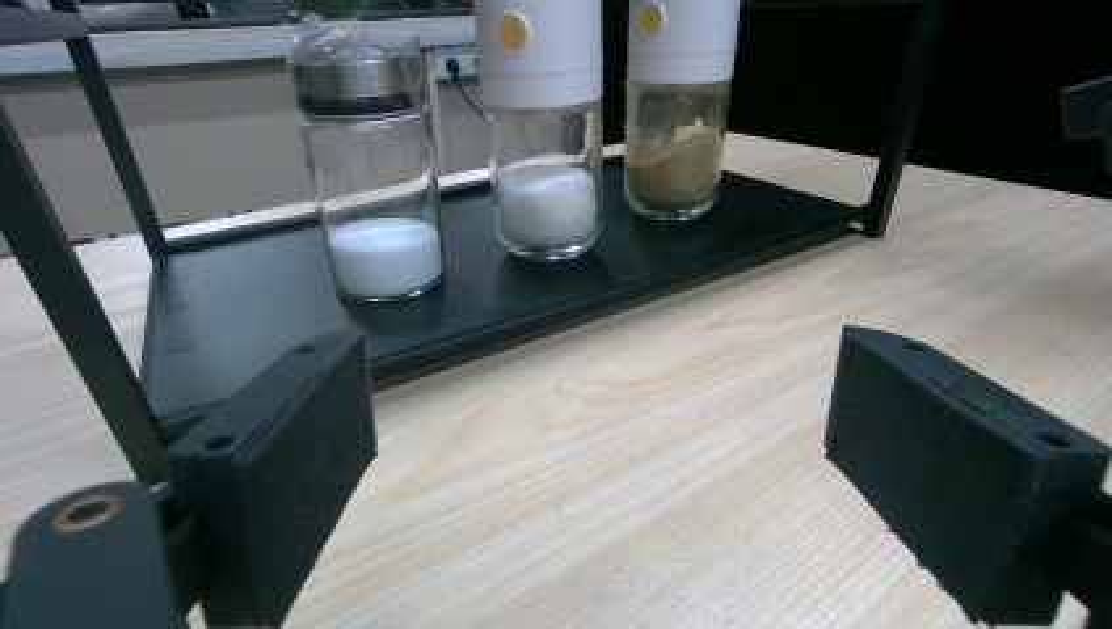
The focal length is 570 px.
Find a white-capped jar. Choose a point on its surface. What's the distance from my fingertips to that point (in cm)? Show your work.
Where the fingertips would meet: pixel (604, 352), depth ~ 11.4 cm
White-capped jar: pixel (538, 35), depth ~ 24.4 cm
Forward = object depth - fingertip depth = 24.4 - 11.4 = 13.0 cm
Right of the fingertips ~ -1.7 cm
Down from the fingertips ~ -12.8 cm
Total distance = sqrt(forward**2 + right**2 + down**2) = sqrt(13.0**2 + (-1.7)**2 + (-12.8)**2) = 18.3 cm
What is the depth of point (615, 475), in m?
0.182
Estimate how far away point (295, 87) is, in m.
0.233
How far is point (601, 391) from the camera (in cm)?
22.1
